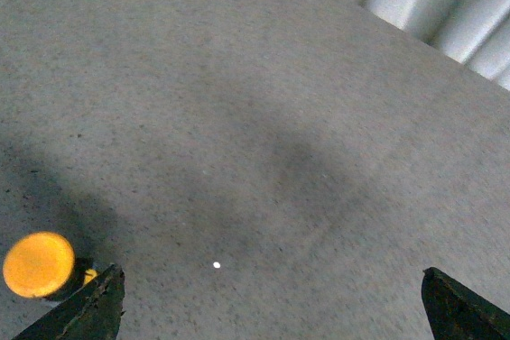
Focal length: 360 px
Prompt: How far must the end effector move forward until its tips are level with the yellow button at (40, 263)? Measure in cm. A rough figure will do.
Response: Roughly 8 cm

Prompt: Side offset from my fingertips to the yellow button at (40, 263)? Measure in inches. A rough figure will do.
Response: Left 5 in

